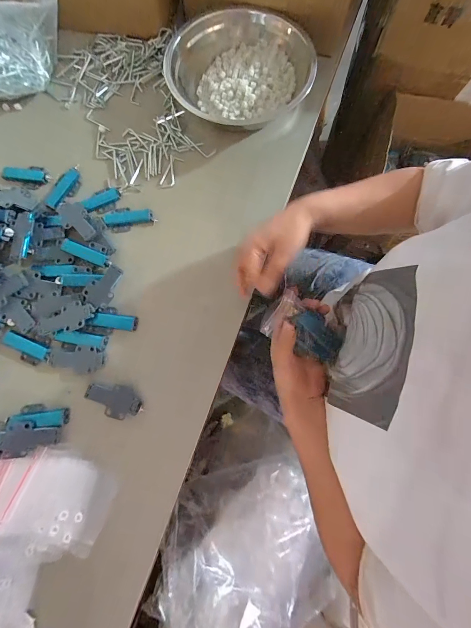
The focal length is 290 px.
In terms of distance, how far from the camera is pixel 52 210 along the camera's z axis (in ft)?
1.577

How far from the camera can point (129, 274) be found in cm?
47.0

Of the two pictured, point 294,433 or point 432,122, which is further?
point 432,122

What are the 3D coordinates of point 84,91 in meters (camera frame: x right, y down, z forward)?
(-0.289, -0.432, 0.495)

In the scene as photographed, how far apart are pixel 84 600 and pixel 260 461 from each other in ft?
1.445

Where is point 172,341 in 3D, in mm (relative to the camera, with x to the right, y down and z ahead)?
(-100, 34, 490)

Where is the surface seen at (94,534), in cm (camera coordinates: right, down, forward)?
(-18.0, 27.3, 43.8)

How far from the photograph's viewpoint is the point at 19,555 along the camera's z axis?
1.426ft

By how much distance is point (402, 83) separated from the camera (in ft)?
1.667

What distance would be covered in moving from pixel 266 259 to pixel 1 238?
1.331ft

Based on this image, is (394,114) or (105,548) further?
(394,114)

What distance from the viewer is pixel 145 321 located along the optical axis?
481 millimetres

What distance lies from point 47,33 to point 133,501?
2.684 feet

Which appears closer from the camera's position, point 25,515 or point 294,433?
point 294,433

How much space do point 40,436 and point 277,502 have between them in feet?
1.745

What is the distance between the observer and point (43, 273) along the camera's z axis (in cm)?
46.4

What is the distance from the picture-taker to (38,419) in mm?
451

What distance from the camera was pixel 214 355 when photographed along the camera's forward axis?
1.641 feet

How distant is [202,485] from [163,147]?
2.475ft

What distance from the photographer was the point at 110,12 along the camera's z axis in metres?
0.467

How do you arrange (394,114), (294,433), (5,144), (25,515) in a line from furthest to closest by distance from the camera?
1. (394,114)
2. (5,144)
3. (25,515)
4. (294,433)

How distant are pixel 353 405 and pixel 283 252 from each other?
0.184m

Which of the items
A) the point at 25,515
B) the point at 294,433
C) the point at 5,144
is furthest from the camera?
the point at 5,144
